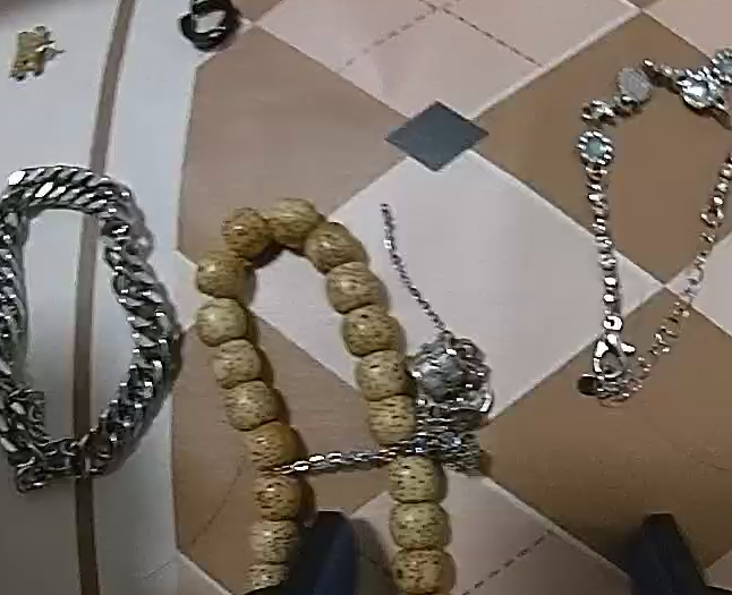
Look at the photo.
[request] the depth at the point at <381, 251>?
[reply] 132 mm
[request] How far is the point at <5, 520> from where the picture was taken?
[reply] 139 mm
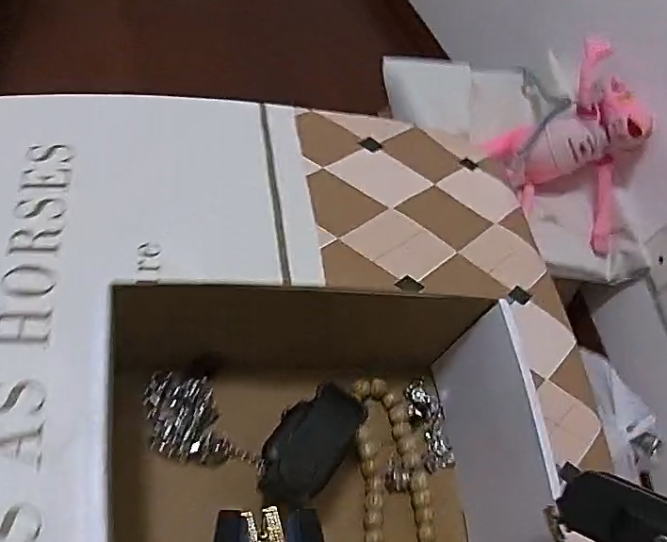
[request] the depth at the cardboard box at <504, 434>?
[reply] 247 mm
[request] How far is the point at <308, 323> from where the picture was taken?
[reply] 250 mm
